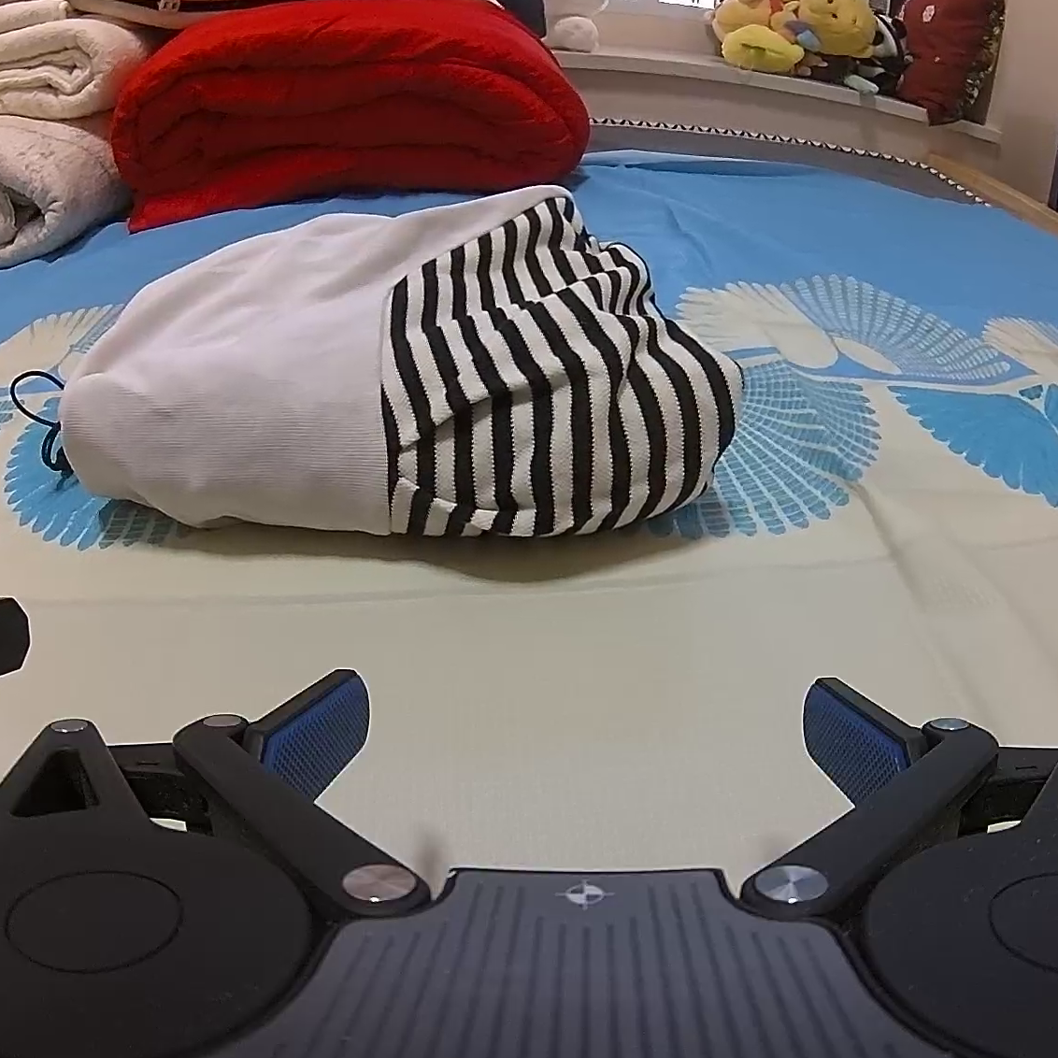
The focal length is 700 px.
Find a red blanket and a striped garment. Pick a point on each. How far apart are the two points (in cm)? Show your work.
Red blanket: pixel (274, 103), depth: about 61.1 cm
Striped garment: pixel (544, 403), depth: about 27.4 cm
Gap across the image: about 52.7 cm
Depth gap = 61.1 - 27.4 = 33.7 cm
Distance = sqrt(gap across the image^2 + depth gap^2) = sqrt(52.7^2 + 33.7^2) = 62.6 cm
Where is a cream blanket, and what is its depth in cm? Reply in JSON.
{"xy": [30, 200], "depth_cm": 58.7}
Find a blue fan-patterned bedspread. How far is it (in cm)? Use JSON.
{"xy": [850, 293], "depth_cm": 56.5}
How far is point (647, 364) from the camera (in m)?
0.28
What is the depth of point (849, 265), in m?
0.63
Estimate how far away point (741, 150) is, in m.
1.03
